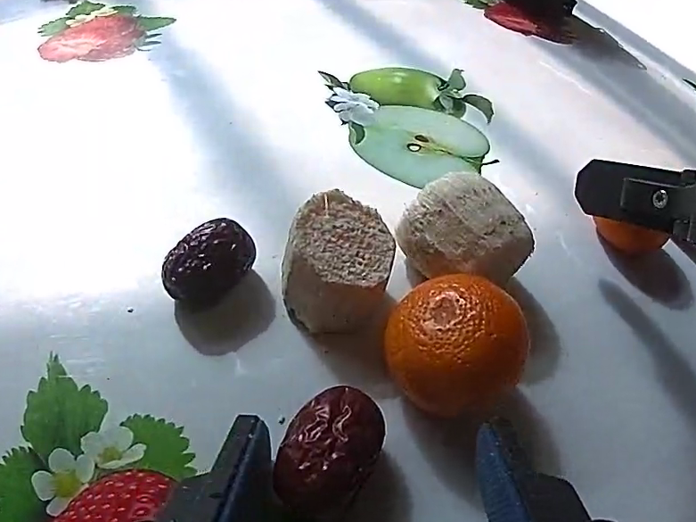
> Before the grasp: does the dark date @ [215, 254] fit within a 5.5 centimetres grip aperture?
Yes.
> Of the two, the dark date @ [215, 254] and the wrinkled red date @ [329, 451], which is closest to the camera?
the wrinkled red date
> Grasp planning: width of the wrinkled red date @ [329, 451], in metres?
Something like 0.020 metres.
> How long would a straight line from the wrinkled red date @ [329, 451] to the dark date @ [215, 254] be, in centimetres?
It comes to 6.1 centimetres.
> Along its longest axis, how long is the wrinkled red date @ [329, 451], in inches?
I'd say 1.2 inches.
